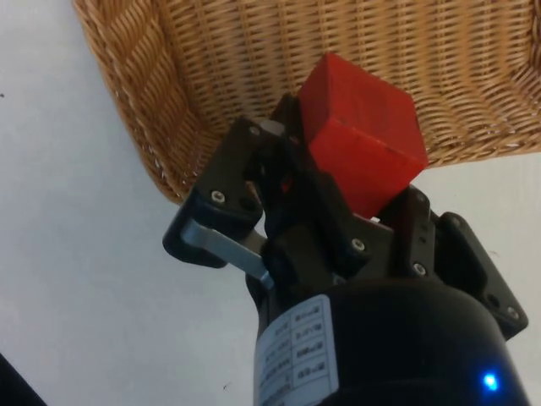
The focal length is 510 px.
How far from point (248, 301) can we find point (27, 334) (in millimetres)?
236

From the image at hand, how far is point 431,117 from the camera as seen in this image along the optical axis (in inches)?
14.26

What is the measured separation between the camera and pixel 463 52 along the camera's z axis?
355 millimetres

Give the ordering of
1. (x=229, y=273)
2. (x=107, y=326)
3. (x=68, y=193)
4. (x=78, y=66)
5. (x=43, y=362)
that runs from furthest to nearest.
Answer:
(x=43, y=362)
(x=107, y=326)
(x=229, y=273)
(x=68, y=193)
(x=78, y=66)

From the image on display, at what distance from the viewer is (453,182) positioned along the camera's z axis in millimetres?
437

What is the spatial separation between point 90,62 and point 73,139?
0.07 m

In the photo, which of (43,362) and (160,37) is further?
(43,362)

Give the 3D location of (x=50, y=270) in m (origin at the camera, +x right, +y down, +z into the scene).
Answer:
(-0.208, 0.054, 0.486)

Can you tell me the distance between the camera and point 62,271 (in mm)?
488

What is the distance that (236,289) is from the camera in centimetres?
51.3

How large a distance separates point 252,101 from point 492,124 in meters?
0.17

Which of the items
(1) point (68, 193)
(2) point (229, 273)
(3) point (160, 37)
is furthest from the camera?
(2) point (229, 273)

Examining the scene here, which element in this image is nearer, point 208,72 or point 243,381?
point 208,72

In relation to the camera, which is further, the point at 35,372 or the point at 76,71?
the point at 35,372

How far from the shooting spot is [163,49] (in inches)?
13.40

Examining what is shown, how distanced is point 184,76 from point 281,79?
0.221 feet

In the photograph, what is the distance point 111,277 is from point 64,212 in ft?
0.28

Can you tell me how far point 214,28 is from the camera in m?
0.34

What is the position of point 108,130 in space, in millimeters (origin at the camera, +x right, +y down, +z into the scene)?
(-125, -62, 394)

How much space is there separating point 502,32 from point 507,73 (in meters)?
0.03

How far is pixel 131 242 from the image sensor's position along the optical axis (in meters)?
0.47

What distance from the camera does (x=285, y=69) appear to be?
14.07 inches

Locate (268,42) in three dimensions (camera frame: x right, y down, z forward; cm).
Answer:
(-0.3, -11.3, 34.5)
